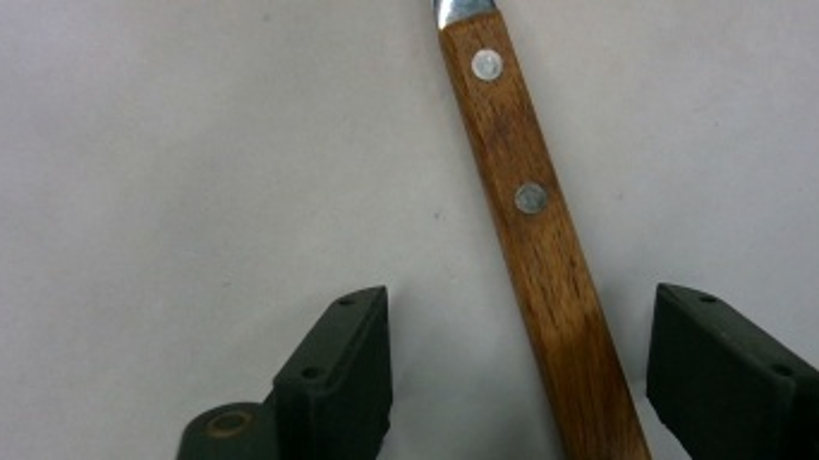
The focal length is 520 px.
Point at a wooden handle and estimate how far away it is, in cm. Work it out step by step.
Location: (547, 252)
Edge pixels: (505, 258), (576, 234)
Apparent span = √((576 - 505)² + (258 - 234)²) = 75 px
Actual span ≈ 1.4 cm
Distance = focal length × actual span / apparent span = 520 × 1.4 / 75 = 9.7 cm
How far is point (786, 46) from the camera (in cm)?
11.4
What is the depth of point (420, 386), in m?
0.109
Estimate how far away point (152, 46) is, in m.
0.110
